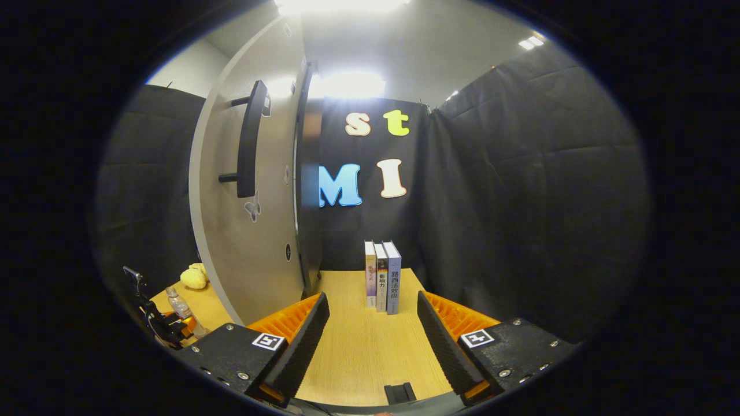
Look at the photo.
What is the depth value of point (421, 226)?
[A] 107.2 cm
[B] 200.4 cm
A
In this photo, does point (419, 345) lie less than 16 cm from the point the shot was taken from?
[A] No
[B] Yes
A
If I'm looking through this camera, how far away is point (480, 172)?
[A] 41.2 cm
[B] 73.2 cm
B
